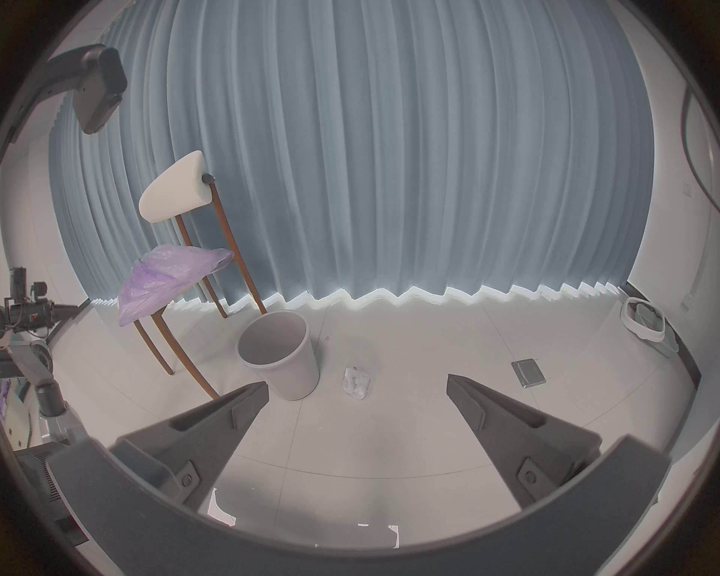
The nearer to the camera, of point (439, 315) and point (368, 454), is point (368, 454).
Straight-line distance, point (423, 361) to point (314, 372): 39.2 cm.
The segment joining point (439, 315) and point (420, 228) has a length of 41.1 cm.
